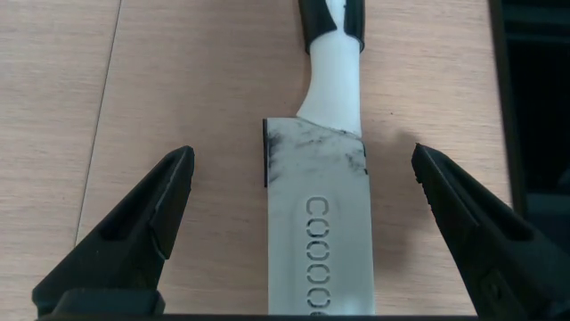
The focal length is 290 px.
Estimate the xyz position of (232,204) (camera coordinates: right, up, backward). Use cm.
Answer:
(-2.4, -2.1, -13.6)

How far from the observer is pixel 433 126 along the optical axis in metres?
0.15

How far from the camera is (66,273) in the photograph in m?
0.07

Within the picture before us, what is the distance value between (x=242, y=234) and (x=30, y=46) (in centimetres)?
15.2

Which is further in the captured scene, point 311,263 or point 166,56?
point 166,56

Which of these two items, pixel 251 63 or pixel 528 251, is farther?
pixel 251 63

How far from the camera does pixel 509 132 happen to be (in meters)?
0.15

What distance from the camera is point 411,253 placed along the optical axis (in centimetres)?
13.1

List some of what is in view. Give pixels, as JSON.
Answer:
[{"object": "knife", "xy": [318, 214]}]

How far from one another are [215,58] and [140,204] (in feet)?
0.32

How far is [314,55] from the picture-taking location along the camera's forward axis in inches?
5.39

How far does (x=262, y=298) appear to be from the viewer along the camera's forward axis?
125mm

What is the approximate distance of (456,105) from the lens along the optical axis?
5.95 inches

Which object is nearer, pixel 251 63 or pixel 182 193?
pixel 182 193

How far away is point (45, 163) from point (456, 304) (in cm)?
20.0

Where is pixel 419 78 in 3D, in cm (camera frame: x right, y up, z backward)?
(7.2, 4.4, -15.5)

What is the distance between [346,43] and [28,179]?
0.533 ft

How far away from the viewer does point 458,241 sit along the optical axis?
0.302 ft
